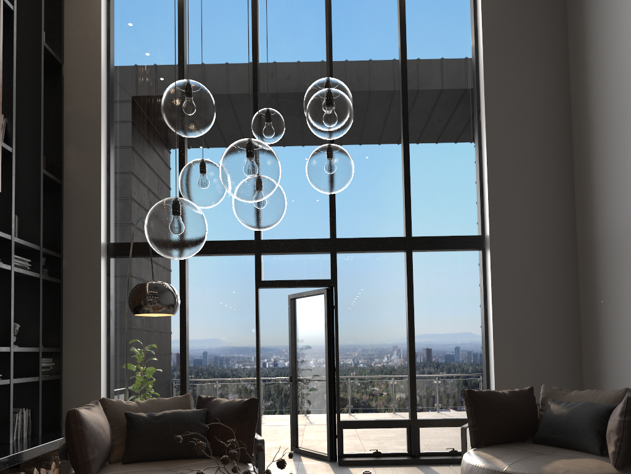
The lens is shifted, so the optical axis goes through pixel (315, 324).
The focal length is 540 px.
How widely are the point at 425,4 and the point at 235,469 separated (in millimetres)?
6130

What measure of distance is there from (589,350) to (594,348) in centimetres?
12

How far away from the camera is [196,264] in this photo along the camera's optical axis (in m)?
6.21

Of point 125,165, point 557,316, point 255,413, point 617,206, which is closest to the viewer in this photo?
point 255,413

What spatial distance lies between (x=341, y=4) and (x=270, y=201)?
5.23 meters

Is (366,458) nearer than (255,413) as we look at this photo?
No

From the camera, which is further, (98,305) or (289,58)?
(289,58)

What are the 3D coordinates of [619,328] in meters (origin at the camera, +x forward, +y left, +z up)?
(5.12, -2.89, -0.04)

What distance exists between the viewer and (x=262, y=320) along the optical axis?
2376 cm

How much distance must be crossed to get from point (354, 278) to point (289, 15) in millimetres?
3191

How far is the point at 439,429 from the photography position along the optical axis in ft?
19.9

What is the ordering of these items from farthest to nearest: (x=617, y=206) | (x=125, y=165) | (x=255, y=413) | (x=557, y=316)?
(x=125, y=165), (x=557, y=316), (x=617, y=206), (x=255, y=413)

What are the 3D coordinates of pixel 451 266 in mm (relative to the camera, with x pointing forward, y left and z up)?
(6190, -1559, 665)

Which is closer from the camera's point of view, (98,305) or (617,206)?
(617,206)

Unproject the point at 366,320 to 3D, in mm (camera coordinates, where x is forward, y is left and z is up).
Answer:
(6163, -581, 56)

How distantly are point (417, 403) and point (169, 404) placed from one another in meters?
2.84

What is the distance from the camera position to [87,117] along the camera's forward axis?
6029 millimetres

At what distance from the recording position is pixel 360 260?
244 inches

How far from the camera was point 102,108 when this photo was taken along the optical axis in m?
6.07

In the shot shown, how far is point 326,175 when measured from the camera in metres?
2.57

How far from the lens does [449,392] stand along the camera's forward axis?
6119 millimetres

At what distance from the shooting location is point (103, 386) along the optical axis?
5.94 metres

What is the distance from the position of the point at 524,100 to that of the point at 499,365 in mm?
2948
